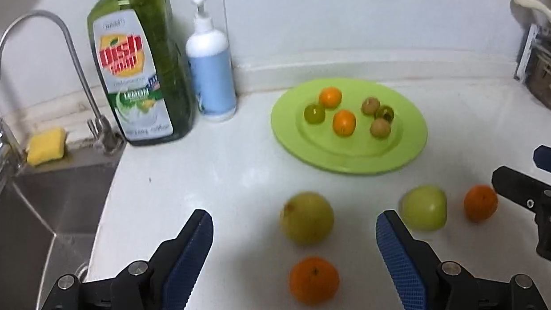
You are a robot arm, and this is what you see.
If the yellow-green fruit at [306, 217] and the green dish soap bottle at [140, 64] exchange spots in this image, where does the green dish soap bottle at [140, 64] sit relative to the yellow-green fruit at [306, 217], right or left?
Answer: Right
For a viewer looking at a mirror reflection of this photo, which item sits on the right-hand side, the green dish soap bottle at [140, 64] or the yellow-green fruit at [306, 217]?
Answer: The green dish soap bottle
Sweeping a ruler's edge bottom-to-top across the picture, which object does it meet first, the green dish soap bottle at [140, 64] or the yellow-green fruit at [306, 217]?
Answer: The yellow-green fruit
